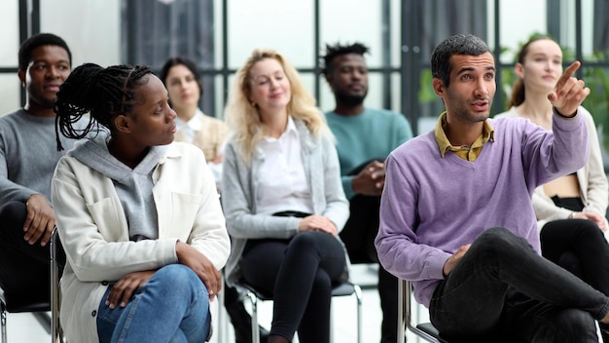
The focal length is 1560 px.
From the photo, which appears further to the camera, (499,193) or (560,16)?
(560,16)

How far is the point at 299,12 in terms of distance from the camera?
27.5ft

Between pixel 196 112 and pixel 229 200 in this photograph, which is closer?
pixel 229 200

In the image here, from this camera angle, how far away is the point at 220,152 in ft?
22.0

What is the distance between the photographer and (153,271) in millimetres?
3902

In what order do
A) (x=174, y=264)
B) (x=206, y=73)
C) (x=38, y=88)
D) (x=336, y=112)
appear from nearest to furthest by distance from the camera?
(x=174, y=264) → (x=38, y=88) → (x=336, y=112) → (x=206, y=73)

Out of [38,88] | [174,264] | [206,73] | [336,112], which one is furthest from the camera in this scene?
[206,73]

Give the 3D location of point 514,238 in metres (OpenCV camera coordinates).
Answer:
(0.47, 0.15, 3.47)

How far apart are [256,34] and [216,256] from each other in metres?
4.35

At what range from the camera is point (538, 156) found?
3994 mm

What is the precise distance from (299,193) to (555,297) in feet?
7.59

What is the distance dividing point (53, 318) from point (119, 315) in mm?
455

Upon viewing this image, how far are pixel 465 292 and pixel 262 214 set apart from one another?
1.98 meters

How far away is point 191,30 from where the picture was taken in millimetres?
8275

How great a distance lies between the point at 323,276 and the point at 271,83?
993 mm

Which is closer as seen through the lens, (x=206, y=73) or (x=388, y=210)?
(x=388, y=210)

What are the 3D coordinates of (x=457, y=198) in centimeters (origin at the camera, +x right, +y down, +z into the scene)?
(39, 7, 397)

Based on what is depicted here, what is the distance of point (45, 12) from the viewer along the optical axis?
776 centimetres

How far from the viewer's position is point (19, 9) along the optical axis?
763 cm

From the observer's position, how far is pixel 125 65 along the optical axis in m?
4.20

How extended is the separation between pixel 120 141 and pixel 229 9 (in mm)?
4114

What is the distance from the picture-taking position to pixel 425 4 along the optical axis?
8.57 meters

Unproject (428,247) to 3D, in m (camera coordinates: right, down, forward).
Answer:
(0.31, 0.19, 3.87)
